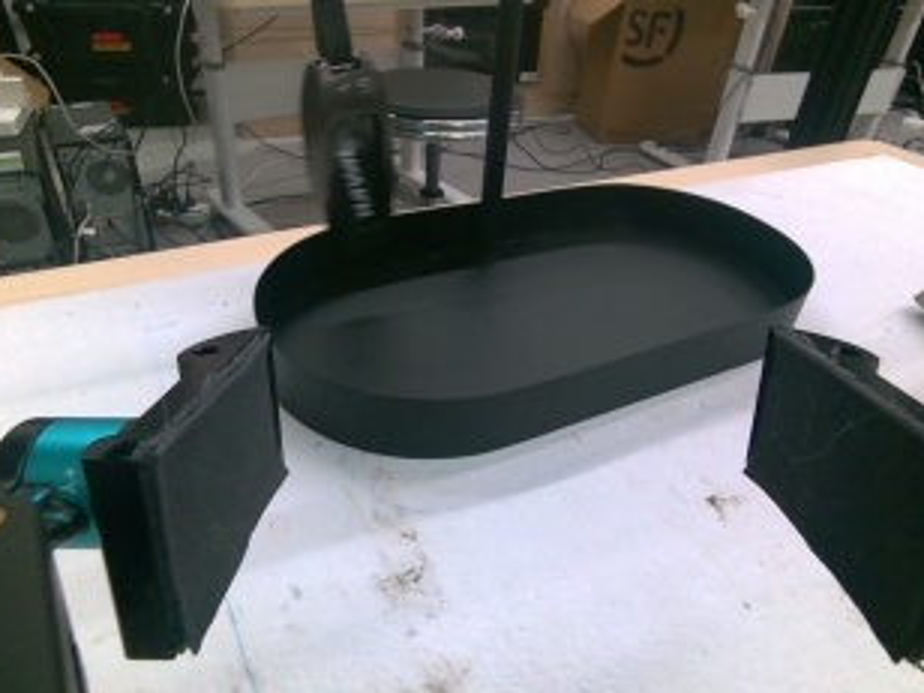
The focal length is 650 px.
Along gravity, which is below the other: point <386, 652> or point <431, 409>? Point <386, 652>
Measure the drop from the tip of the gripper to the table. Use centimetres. Around 10.8 cm
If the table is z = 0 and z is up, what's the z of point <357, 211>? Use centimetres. Around 4.5 cm
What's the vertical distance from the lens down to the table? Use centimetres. Around 17.6 cm
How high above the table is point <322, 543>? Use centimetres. Around 0.0 cm
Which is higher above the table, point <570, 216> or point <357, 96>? Point <357, 96>
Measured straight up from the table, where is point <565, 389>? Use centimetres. Around 2.5 cm
